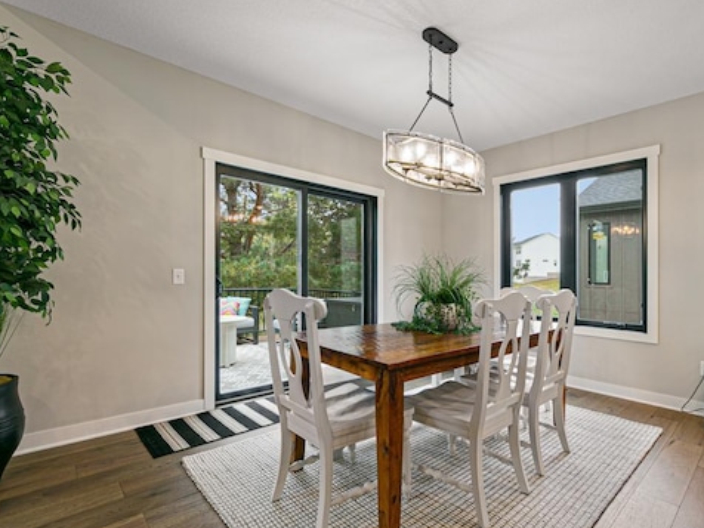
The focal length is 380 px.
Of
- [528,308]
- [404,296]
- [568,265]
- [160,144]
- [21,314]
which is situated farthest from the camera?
[404,296]

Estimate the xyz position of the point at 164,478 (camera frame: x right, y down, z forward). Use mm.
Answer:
(-1031, 1206, 2237)

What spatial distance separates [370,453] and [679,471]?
1.86m

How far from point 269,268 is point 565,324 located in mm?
2580

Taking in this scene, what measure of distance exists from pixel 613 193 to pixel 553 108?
103 centimetres

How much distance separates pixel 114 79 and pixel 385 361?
2.81 m

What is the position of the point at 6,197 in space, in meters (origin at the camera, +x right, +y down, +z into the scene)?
(-1.64, -0.32, 2.04)

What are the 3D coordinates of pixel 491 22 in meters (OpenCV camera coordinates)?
(0.90, -1.52, 2.39)

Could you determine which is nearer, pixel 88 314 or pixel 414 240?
pixel 88 314

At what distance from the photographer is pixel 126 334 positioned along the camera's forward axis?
293 cm

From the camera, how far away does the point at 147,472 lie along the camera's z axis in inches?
90.6

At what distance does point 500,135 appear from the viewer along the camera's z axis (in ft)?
13.9

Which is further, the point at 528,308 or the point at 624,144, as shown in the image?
the point at 624,144

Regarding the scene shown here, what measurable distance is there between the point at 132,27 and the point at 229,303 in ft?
7.41

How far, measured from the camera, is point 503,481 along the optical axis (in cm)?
203

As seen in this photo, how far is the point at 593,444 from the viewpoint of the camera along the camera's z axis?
2.42 metres

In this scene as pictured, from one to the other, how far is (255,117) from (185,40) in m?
0.81

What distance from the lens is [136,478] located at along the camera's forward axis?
2.24m

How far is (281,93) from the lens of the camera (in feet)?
11.6

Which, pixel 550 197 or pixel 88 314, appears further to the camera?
pixel 550 197

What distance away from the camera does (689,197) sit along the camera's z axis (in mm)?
3043

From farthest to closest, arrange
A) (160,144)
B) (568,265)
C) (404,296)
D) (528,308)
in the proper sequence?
(404,296), (568,265), (160,144), (528,308)

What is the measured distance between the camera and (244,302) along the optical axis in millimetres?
3824
